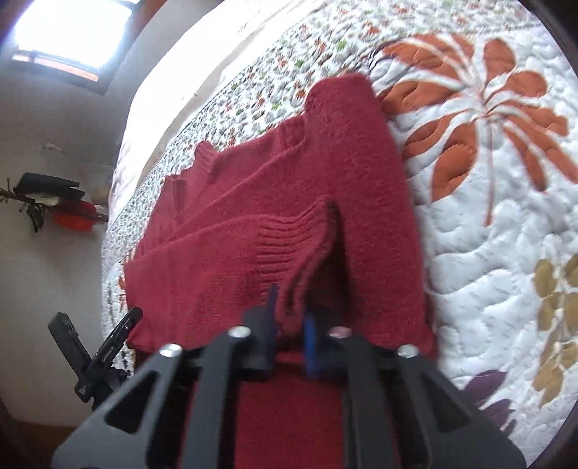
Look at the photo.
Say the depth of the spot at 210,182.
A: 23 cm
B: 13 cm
A
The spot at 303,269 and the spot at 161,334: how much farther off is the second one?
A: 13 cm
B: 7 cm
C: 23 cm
A
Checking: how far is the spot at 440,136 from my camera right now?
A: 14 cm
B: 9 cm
B
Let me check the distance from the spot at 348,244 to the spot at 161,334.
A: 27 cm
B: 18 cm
A
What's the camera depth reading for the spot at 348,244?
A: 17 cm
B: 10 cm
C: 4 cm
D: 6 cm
B
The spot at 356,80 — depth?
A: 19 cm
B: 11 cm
B
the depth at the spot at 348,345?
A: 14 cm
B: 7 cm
B
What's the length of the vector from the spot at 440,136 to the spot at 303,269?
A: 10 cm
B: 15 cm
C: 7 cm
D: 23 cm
A
